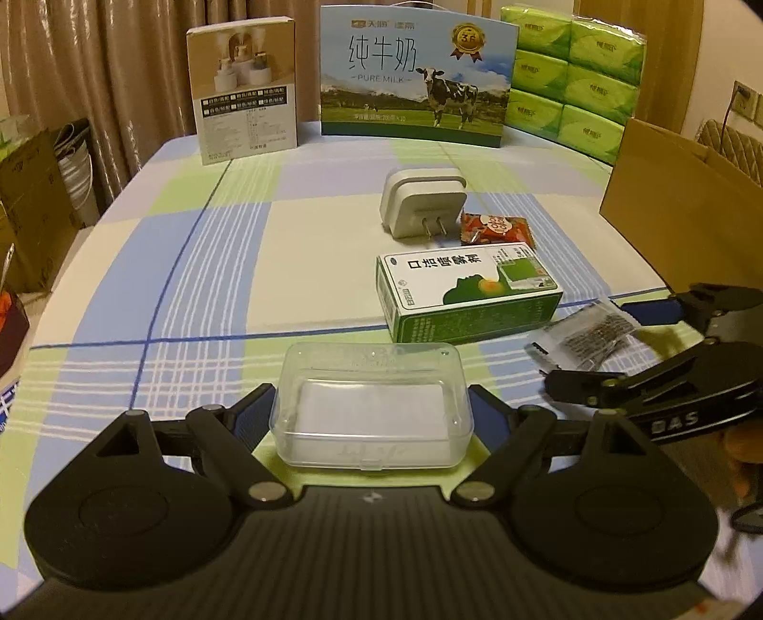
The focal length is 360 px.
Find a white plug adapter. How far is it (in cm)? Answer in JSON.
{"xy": [422, 201], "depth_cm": 25.4}
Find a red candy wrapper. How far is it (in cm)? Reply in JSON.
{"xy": [478, 229], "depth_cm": 28.5}
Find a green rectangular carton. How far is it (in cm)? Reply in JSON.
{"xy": [454, 295], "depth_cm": 20.1}
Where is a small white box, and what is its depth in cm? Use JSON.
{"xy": [239, 63], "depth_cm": 33.0}
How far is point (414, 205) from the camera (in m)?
0.256
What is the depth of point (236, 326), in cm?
21.9
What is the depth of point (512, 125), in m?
0.576
